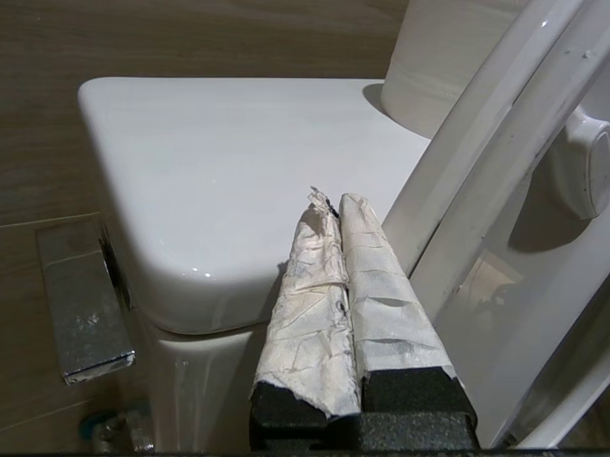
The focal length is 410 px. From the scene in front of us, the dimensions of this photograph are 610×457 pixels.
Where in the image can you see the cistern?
(246, 185)

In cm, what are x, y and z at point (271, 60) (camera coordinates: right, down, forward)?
(-3.3, -15.8, 38.9)

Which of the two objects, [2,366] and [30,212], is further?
[2,366]

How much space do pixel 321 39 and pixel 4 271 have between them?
372mm

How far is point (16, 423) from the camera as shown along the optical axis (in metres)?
0.507

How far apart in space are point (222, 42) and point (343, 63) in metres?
0.139

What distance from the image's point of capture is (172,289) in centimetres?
11.6

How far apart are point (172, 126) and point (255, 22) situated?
8.40 inches

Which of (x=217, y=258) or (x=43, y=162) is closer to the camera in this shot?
(x=217, y=258)

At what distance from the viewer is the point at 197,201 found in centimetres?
14.3

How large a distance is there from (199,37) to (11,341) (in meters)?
0.368

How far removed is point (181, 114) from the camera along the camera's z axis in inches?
7.93

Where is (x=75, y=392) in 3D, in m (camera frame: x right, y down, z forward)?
(-0.307, 0.220, 0.537)

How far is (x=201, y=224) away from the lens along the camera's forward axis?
13.3 cm

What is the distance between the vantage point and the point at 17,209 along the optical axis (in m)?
0.342

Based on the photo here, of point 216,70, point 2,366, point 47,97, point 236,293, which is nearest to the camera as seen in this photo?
point 236,293

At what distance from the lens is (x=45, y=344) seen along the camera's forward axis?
0.455m

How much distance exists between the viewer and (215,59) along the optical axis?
1.173ft
